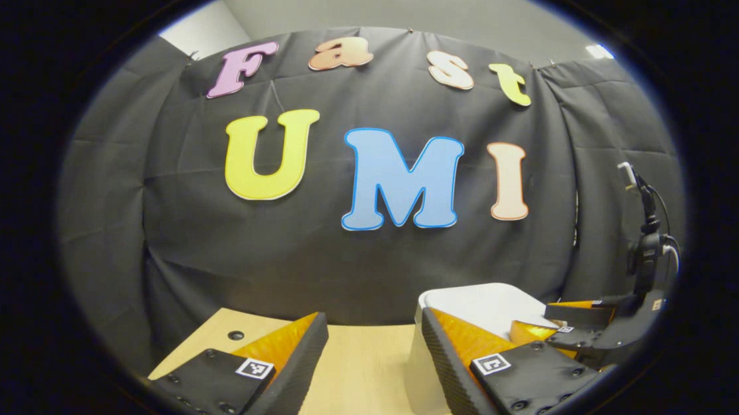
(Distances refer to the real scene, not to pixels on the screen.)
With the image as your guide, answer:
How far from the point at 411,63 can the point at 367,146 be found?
1.222 ft

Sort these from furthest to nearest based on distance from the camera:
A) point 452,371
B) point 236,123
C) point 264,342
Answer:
1. point 236,123
2. point 264,342
3. point 452,371

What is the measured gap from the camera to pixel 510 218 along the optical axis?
0.514 meters

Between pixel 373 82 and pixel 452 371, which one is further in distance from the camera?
pixel 373 82

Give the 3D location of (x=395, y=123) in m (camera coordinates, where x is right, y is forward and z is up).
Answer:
(0.068, 0.514, 0.251)

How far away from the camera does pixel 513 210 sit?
20.10 inches

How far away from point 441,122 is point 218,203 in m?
0.677

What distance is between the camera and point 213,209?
50.1 centimetres

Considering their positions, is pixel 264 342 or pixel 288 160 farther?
pixel 288 160

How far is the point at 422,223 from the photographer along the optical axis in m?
0.521

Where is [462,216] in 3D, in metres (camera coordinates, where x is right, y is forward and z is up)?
(0.246, 0.521, -0.023)

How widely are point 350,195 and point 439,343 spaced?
461 millimetres

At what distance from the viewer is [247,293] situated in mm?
532

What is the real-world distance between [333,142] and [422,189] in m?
0.267

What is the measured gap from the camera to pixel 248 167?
502 mm

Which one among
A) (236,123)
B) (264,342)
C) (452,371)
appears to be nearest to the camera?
(452,371)

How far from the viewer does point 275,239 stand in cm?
52.4

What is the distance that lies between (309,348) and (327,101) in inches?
23.62

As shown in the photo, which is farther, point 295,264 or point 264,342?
point 295,264

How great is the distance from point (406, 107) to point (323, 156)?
27.1 centimetres

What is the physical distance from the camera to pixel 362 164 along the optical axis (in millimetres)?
514

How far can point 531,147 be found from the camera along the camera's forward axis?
0.522m

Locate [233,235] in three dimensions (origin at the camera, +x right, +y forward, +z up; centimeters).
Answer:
(-39.3, 51.2, -8.4)
